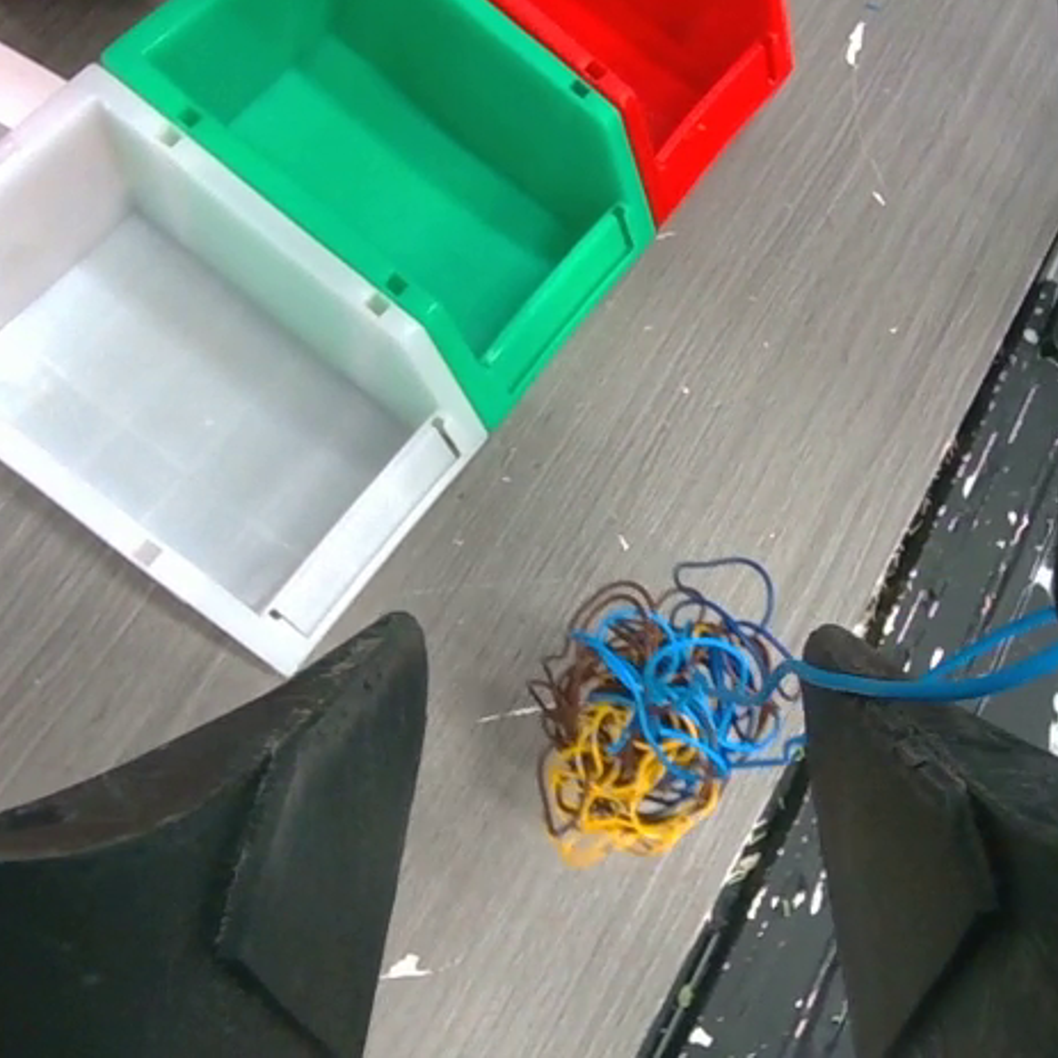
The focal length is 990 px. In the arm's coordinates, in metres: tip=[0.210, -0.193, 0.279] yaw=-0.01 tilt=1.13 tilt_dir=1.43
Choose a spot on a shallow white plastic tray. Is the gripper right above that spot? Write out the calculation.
Shallow white plastic tray: pixel (97, 305)
Spot straight below the gripper: (435, 712)
Gap right in the picture ≈ -0.141 m
Gap up in the picture ≈ 0.154 m
Picture right, in the arm's axes = (cos(yaw), sin(yaw)) = (cos(-0.01), sin(-0.01)) = (1.000, -0.010)
Picture up, in the arm's axes = (-sin(yaw), cos(yaw)) = (0.010, 1.000)
Move = gap right × picture right + gap up × picture up = -0.141 × (1.000, -0.010) + 0.154 × (0.010, 1.000) = (-0.139, 0.155) m
New position = tip + move = (0.210, -0.193) + (-0.139, 0.155) = (0.071, -0.038) m
Distance to move = √((-0.139)² + 0.155²) = 0.208 m
Lined up (within 0.02 m)? 0.208 ≥ 0.02, so no
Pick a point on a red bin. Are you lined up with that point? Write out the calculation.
Red bin: pixel (663, 28)
Spot straight below the gripper: (435, 712)
Gap right in the picture ≈ 0.094 m
Gap up in the picture ≈ 0.330 m
Picture right, in the arm's axes = (cos(yaw), sin(yaw)) = (cos(-0.01), sin(-0.01)) = (1.000, -0.010)
Picture up, in the arm's axes = (-sin(yaw), cos(yaw)) = (0.010, 1.000)
Move = gap right × picture right + gap up × picture up = 0.094 × (1.000, -0.010) + 0.330 × (0.010, 1.000) = (0.097, 0.329) m
New position = tip + move = (0.210, -0.193) + (0.097, 0.329) = (0.307, 0.136) m
Distance to move = √(0.097² + 0.329²) = 0.343 m
Lined up (within 0.02 m)? 0.343 ≥ 0.02, so no
